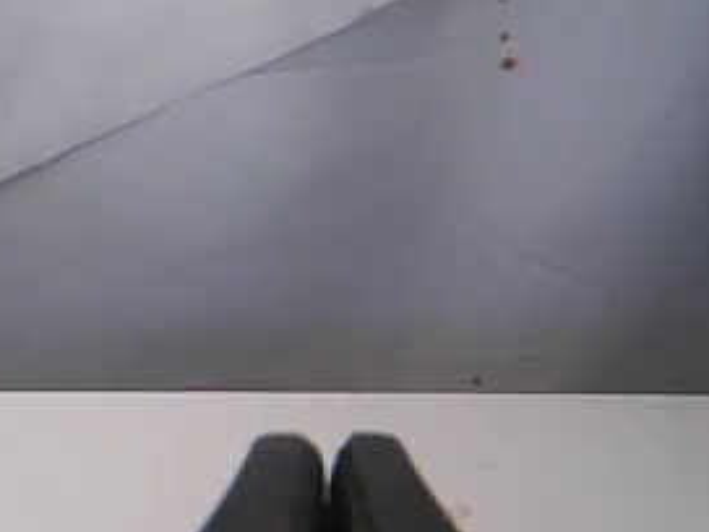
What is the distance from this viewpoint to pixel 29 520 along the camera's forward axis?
0.536 meters

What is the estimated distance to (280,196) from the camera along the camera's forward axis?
80.4 centimetres

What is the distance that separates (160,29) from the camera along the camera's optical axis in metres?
0.763

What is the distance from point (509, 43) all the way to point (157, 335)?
0.289m

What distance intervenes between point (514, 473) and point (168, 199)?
0.317m

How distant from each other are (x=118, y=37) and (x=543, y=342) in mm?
336

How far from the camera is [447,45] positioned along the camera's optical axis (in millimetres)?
782

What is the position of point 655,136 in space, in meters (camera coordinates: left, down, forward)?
(-0.187, -0.080, 0.805)

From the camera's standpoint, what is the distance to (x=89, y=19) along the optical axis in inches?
29.80

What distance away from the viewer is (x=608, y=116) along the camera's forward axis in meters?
0.800

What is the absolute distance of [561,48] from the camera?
0.786 meters

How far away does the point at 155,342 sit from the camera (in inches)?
32.59

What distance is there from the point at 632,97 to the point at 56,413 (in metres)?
0.400

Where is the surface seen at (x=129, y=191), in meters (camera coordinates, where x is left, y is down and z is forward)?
(0.141, -0.046, 0.794)

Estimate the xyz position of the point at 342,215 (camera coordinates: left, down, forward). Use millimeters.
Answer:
(7, -32, 812)

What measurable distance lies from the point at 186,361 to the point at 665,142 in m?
0.334

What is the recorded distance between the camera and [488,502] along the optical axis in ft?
1.825
